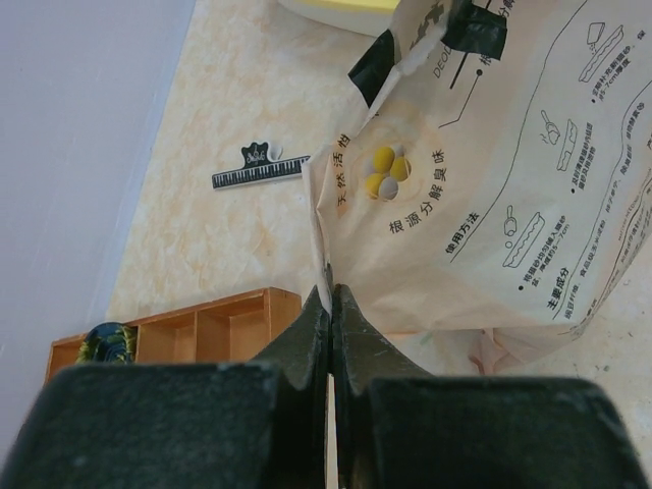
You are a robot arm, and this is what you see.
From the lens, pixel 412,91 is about 13.4cm away.
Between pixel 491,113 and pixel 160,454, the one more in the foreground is pixel 160,454.
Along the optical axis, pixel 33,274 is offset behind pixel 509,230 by 32.7cm.
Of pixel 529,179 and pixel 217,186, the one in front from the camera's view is pixel 529,179.
